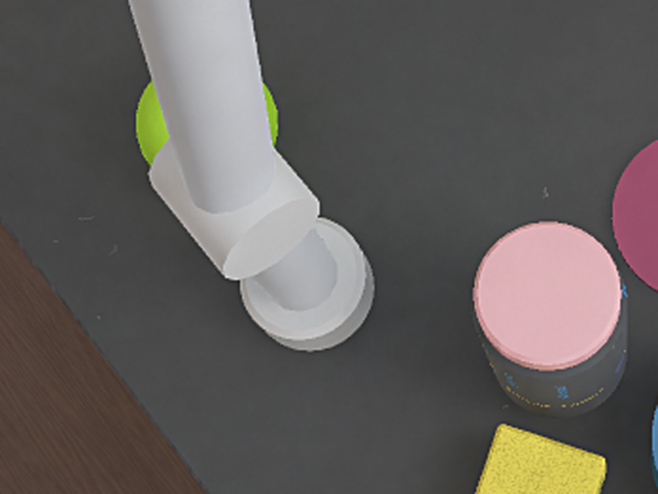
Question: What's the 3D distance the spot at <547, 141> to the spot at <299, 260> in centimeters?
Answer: 18.4 cm

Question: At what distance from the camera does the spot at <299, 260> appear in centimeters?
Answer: 69.1 cm

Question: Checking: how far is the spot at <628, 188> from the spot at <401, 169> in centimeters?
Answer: 12.8 cm

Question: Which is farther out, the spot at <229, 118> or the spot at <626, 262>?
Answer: the spot at <626, 262>

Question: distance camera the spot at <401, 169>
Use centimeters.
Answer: 80.7 cm

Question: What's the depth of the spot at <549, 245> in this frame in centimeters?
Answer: 64.4 cm

